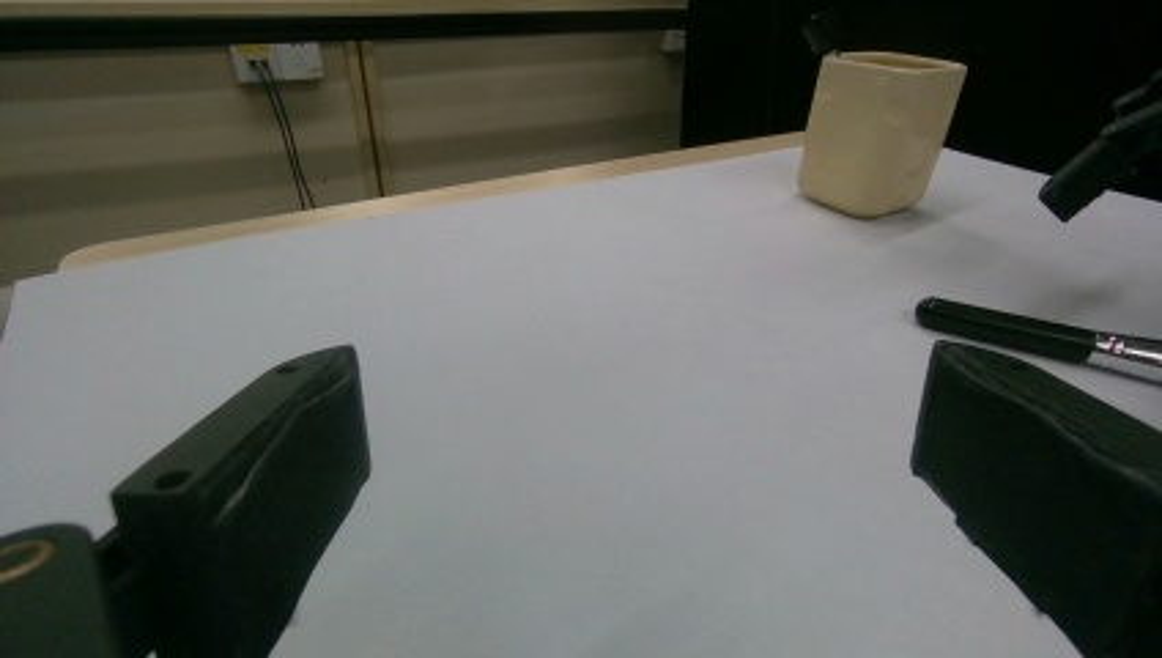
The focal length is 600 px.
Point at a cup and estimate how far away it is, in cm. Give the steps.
Location: (886, 91)
Edge pixels: (808, 115), (941, 148)
Size in pixels = √((941 - 808)² + (148 - 115)²) = 137 px
Real size ≈ 10.0 cm
Depth = focal length × real size / size in pixels = 600 × 10.0 / 137 = 43.8 cm
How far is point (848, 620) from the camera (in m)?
0.18
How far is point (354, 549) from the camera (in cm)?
19.6
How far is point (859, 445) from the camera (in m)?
0.24
